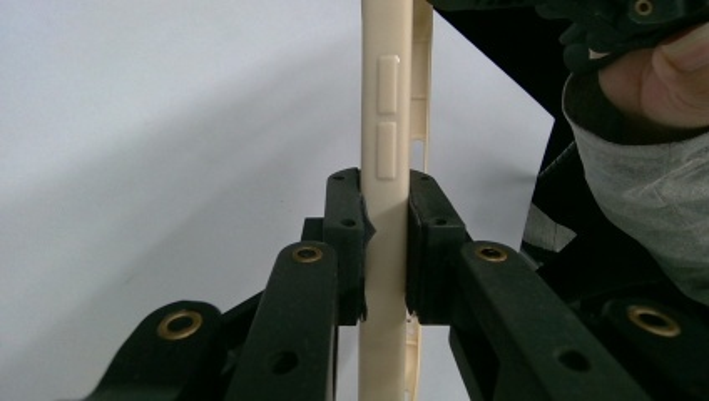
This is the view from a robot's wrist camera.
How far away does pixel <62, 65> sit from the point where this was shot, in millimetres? Estimated at 195 millimetres.
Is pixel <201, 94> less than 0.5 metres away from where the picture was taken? Yes.
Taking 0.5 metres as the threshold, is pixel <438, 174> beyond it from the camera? No.
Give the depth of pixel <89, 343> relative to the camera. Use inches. 5.7 inches from the camera.
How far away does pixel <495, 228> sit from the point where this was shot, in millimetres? About 314 millimetres.
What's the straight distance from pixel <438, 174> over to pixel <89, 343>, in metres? ~0.256 metres
